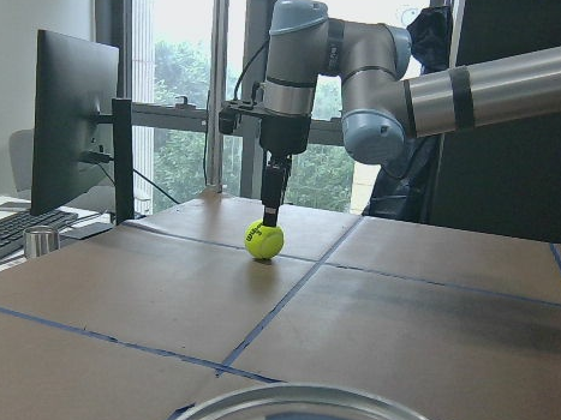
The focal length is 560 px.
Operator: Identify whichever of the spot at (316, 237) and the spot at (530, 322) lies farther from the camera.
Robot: The spot at (316, 237)
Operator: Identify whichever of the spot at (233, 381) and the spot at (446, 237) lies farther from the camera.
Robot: The spot at (446, 237)
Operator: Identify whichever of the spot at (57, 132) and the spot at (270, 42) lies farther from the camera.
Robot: The spot at (57, 132)
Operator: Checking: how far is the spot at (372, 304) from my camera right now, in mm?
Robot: Approximately 786 millimeters
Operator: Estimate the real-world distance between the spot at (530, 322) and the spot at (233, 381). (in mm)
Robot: Approximately 441 millimeters
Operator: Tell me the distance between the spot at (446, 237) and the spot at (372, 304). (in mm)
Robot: Approximately 463 millimeters
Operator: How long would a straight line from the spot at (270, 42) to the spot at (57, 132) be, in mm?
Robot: Approximately 461 millimeters
